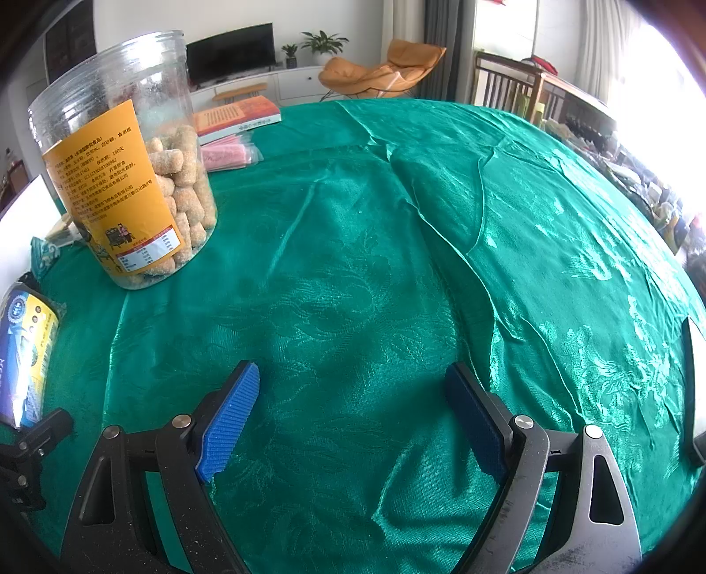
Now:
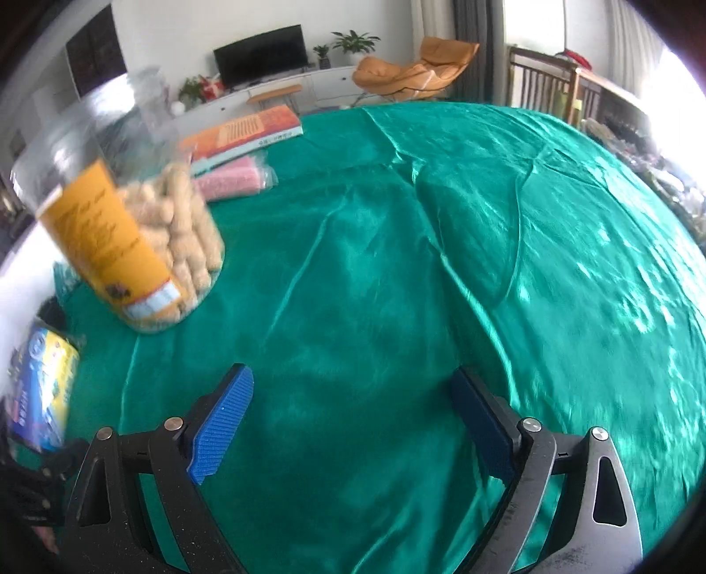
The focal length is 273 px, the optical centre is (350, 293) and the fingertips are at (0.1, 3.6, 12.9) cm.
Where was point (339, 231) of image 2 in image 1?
[326, 194]
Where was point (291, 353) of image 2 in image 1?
[292, 288]
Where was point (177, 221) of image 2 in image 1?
[184, 173]
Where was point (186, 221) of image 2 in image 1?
[192, 174]
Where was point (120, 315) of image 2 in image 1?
[112, 270]
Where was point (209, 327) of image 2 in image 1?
[206, 274]
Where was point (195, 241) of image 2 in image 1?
[195, 196]
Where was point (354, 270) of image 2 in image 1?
[343, 223]
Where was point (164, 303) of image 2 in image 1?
[162, 251]
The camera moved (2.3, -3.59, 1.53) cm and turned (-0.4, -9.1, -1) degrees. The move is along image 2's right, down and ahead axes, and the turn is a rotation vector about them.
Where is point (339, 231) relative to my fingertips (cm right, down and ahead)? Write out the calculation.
In image 1: (326, 194)
Lens distortion: too large to triangulate
Depth ≈ 19.4 cm
Right of the camera = (x - centre x) × depth / focal length = (339 - 350) × 19.4 / 273 = -0.8 cm
Down from the camera = (y - centre y) × depth / focal length = (231 - 293) × 19.4 / 273 = -4.4 cm
Offset = (right, down, depth) - fingertips = (-0.8, -4.4, 19.4) - (0.1, 3.6, 12.9) = (-0.9, -8.0, 6.5) cm
Would closing now pinch that exact spot? no
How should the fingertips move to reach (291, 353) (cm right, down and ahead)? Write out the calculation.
In image 1: (292, 288)
Lens distortion: small
Without the rotation = (292, 288) rotated by (0.4, 9.1, 1) degrees = (336, 286)
Shift in y = 286 - 353 = -67 px
Pixels from centre = 286 - 293 = -7 px
Depth = (focal length × move down - pixels from centre × move ahead) / shift = (273 × (-3.59) - (-7) × 1.53) / (-67) = (-980.07 - (-10.71)) / (-67) = -969.36 / (-67) = 14.5 cm
Right of the camera = (x - centre x) × depth / focal length = (291 - 350) × 14.5 / 273 = -3.1 cm
Down from the camera = (y - centre y) × depth / focal length = (353 - 293) × 14.5 / 273 = 3.2 cm
Offset = (right, down, depth) - fingertips = (-3.1, 3.2, 14.5) - (0.1, 3.6, 12.9) = (-3.2, -0.4, 1.6) cm
Would closing now pinch that exact spot? no
